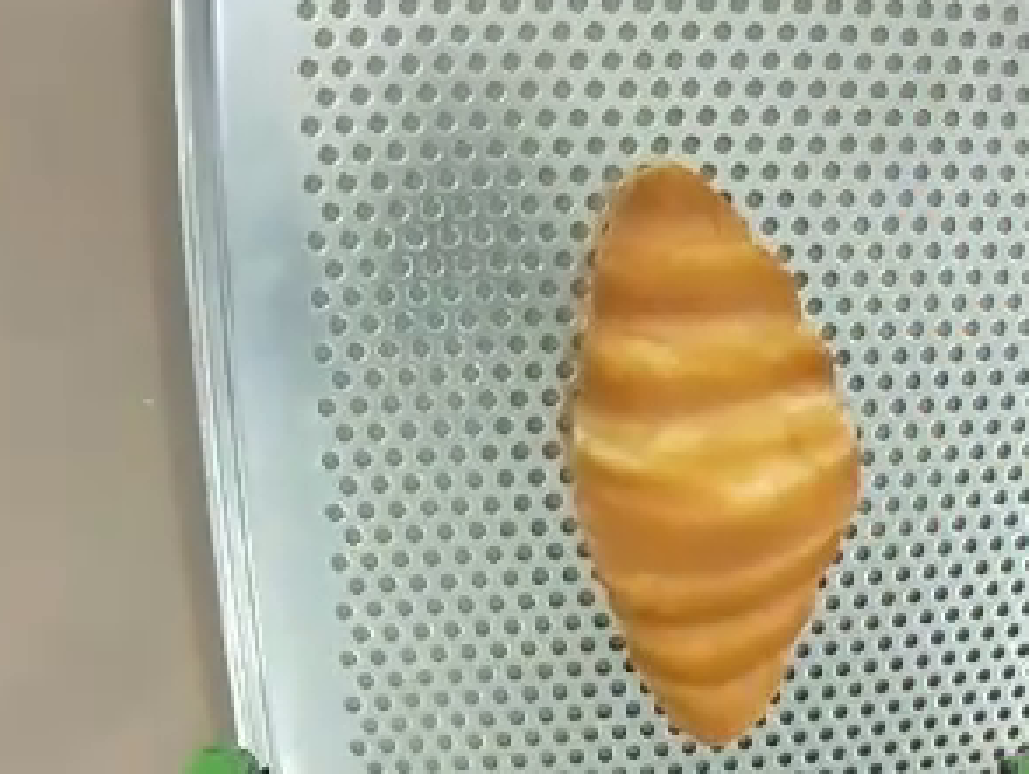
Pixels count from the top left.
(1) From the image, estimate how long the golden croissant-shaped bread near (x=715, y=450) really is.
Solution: 12.9 centimeters.
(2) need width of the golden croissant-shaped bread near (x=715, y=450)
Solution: 6.4 centimeters.
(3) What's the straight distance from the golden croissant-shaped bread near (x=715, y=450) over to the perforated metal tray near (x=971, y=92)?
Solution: 12.0 centimeters.
